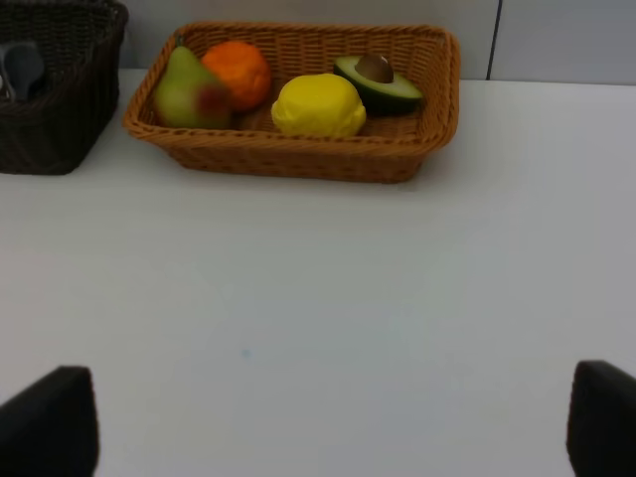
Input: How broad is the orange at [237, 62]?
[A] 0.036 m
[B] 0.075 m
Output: [B]
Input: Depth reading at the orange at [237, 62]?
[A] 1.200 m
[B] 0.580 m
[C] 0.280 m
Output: [B]
